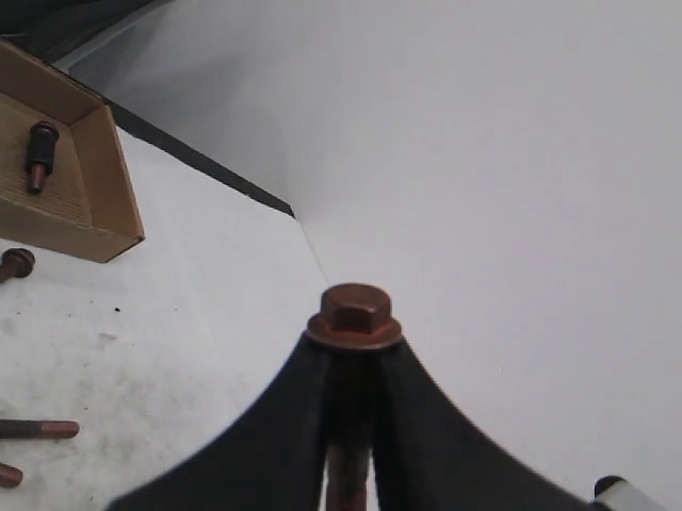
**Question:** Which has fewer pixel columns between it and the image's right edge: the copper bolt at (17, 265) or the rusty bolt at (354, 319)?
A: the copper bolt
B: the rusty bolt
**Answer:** B

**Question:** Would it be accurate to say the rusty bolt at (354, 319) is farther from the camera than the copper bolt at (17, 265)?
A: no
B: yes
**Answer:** A

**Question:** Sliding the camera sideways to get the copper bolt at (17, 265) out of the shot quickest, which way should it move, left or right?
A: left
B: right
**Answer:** B

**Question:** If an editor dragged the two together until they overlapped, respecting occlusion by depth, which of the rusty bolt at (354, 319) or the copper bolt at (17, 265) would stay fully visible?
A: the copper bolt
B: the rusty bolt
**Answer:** B

